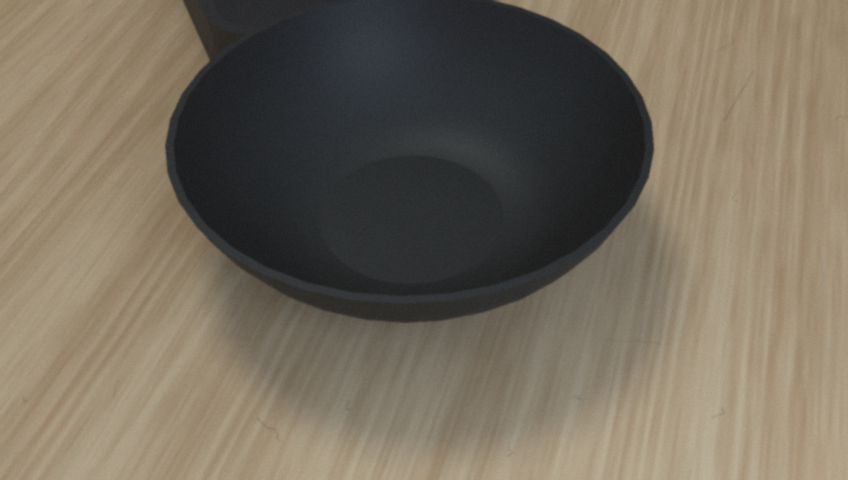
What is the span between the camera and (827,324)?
0.35m

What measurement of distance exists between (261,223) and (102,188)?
0.08 metres

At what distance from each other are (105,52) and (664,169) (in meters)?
0.27

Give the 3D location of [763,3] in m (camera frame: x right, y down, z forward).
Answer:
(0.174, -0.122, 0.501)

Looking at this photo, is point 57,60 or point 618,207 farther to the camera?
point 57,60

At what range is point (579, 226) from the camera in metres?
0.36

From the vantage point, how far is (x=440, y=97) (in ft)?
1.38

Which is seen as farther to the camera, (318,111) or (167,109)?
(167,109)

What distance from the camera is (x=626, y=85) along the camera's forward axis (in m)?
0.37

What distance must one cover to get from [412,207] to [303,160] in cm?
5.1

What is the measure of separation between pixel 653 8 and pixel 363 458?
297 mm

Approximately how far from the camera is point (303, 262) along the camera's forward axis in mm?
366

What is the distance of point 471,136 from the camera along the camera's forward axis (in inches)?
16.35

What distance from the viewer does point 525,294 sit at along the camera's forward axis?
312 mm

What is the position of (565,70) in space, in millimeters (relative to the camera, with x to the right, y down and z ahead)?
(57, -69, 396)

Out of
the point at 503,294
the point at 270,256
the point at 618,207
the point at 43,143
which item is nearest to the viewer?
the point at 503,294

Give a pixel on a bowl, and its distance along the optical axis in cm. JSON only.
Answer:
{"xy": [409, 155], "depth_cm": 41.3}

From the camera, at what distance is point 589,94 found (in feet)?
1.27
